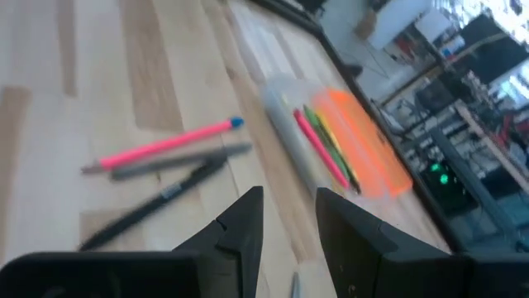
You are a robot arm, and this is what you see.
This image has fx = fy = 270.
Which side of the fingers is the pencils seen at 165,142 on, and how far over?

0.100 meters left

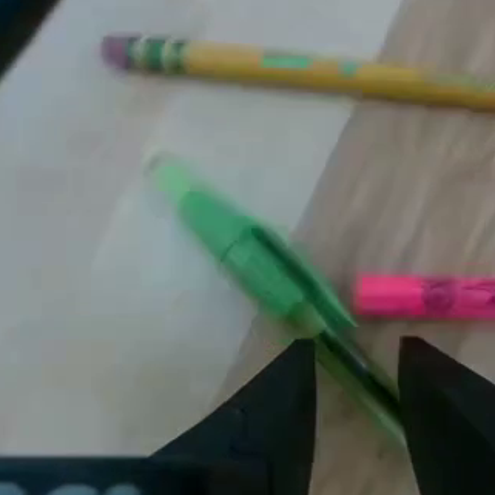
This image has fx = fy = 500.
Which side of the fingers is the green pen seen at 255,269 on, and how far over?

0.024 meters left

